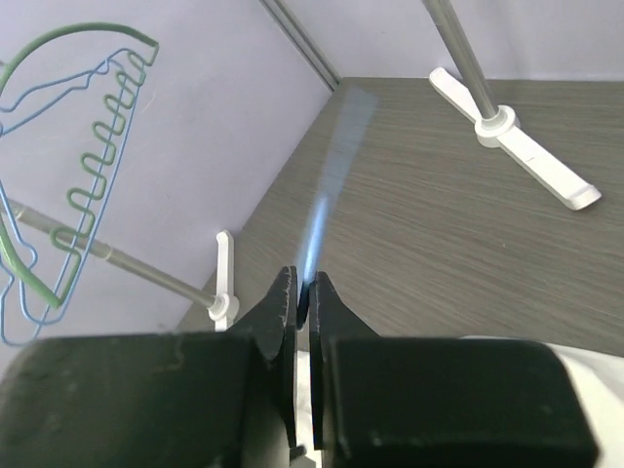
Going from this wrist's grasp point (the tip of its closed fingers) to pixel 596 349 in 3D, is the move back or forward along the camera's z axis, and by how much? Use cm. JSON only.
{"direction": "forward", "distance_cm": 23.2}

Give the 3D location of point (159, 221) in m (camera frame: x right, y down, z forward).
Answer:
(-0.303, -0.023, 0.749)

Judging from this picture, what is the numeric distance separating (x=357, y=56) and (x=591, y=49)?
0.423 metres

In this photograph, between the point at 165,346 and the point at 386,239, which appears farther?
the point at 386,239

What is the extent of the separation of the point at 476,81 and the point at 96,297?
73.1 cm

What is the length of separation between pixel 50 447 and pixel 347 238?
0.625m

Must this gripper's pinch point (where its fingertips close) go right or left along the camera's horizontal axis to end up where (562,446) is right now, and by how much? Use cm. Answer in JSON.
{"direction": "right", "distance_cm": 2.2}

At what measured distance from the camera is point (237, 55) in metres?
0.750

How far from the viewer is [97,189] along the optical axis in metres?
0.661

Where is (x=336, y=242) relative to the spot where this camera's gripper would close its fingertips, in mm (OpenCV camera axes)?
(43, -3, 512)

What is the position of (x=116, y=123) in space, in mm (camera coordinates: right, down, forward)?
(-339, -189, 651)

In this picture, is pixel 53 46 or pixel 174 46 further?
pixel 174 46

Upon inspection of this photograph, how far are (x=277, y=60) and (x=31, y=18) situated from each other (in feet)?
1.389

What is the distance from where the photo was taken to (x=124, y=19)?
2.010 ft

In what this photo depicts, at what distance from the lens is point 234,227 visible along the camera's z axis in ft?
2.811

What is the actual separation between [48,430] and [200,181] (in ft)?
2.575

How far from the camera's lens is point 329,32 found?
768 mm

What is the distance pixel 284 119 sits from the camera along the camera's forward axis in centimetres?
85.6

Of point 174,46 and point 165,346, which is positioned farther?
point 174,46

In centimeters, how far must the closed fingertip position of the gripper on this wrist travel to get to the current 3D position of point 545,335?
37.9

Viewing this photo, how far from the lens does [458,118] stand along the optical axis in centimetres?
62.7

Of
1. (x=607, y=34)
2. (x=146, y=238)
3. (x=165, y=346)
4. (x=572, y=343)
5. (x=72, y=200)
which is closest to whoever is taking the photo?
(x=165, y=346)

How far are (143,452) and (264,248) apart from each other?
2.457 ft

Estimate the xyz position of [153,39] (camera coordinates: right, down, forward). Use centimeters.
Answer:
(-27.5, -33.4, 65.0)

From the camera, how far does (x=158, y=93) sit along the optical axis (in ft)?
2.229

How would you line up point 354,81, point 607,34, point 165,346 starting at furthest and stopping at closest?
1. point 354,81
2. point 607,34
3. point 165,346

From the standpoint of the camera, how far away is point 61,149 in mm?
613
